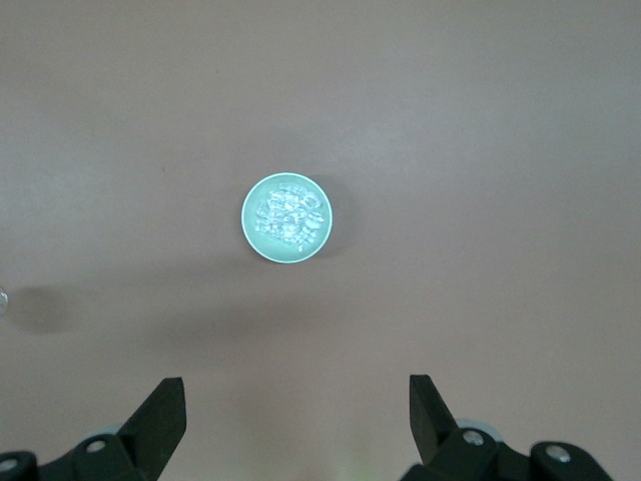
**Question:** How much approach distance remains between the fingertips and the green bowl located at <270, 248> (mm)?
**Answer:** 444 mm

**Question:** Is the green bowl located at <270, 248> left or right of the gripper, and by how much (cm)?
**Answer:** 6.6 cm to the left

